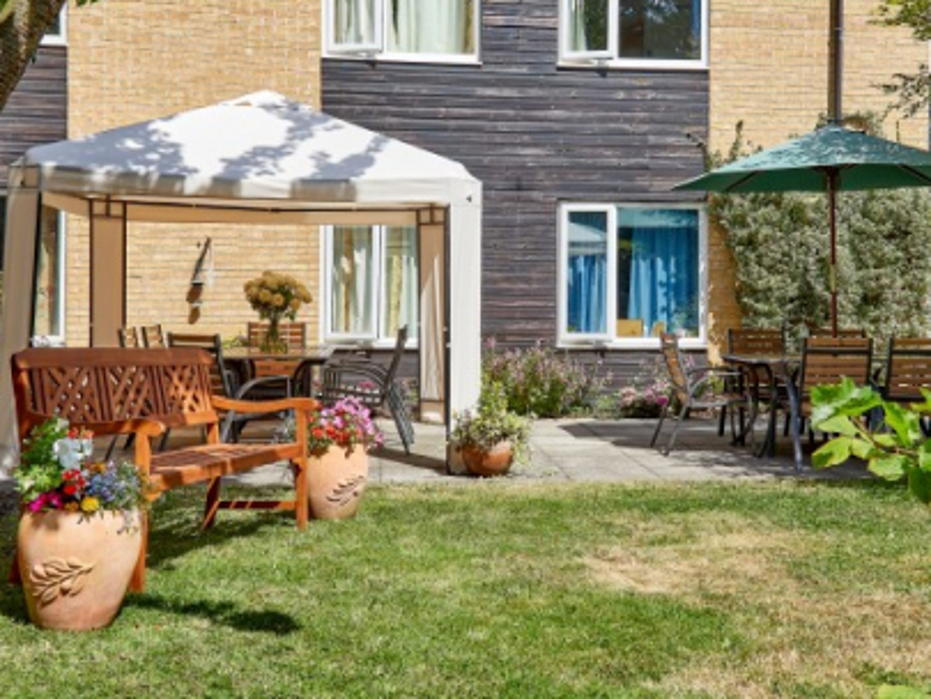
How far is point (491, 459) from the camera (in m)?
8.31
